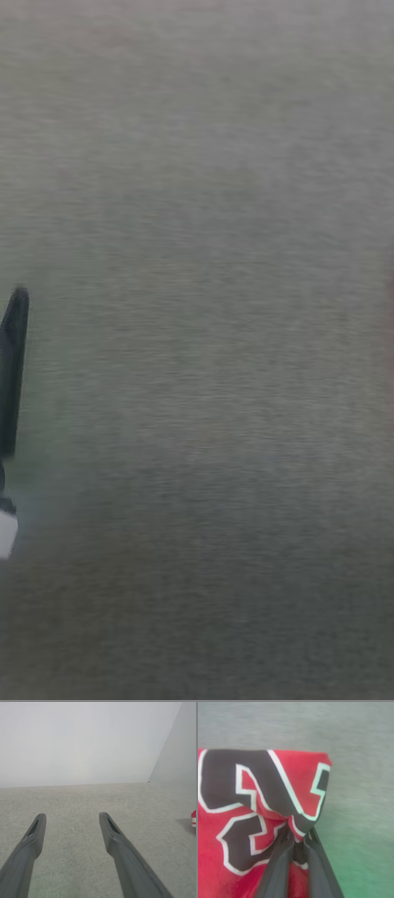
From the viewpoint of this photo, pixel x=33, y=757 is 0.43 m away.
The range from the camera to pixel x=153, y=817 is 0.28 m.
Along the camera's viewing axis, pixel x=106, y=731 is 0.52 m out.
The camera sees the pale wall at x=36, y=743 at a depth of 0.41 m.
The real-world distance between pixel x=109, y=849 and the pale wall at x=36, y=743 is approximately 0.45 m.
Straight-line distance, pixel x=145, y=848 to pixel x=106, y=731: 0.45 m.
The vector from pixel x=51, y=837 to pixel x=153, y=817 has a length of 0.20 m.
The picture puts pixel x=74, y=857 at a depth of 0.17 m.
